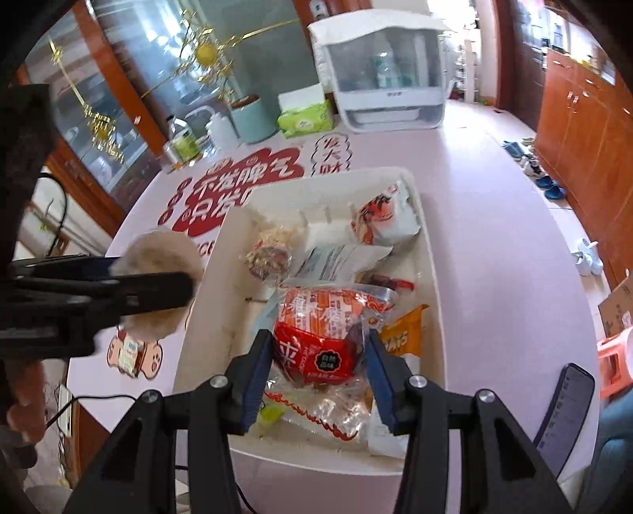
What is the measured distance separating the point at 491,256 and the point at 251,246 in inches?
13.55

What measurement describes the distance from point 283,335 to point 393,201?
0.721 ft

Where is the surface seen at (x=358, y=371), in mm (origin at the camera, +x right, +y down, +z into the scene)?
(20, 48, 109)

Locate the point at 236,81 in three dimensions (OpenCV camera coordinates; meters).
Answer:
(-0.245, -0.580, 0.534)

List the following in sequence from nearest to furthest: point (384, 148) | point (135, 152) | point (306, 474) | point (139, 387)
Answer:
1. point (306, 474)
2. point (139, 387)
3. point (384, 148)
4. point (135, 152)

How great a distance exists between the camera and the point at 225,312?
0.283 meters

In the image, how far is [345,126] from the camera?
536 mm

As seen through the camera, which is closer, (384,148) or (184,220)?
(384,148)

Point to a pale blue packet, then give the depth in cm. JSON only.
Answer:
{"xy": [336, 259], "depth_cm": 24.8}

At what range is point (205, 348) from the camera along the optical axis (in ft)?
0.791

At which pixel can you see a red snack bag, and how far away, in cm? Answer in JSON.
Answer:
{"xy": [316, 336], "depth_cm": 10.0}

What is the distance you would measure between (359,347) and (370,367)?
0.038 feet

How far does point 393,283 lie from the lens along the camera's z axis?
25.9 centimetres

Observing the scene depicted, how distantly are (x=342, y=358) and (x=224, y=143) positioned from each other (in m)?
0.740

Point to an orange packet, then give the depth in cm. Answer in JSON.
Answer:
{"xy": [403, 334], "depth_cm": 18.2}

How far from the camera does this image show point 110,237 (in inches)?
44.29

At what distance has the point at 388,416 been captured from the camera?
0.069 metres

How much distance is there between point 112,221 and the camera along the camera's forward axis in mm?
1052

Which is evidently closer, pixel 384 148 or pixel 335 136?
pixel 384 148

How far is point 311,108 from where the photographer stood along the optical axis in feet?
1.671
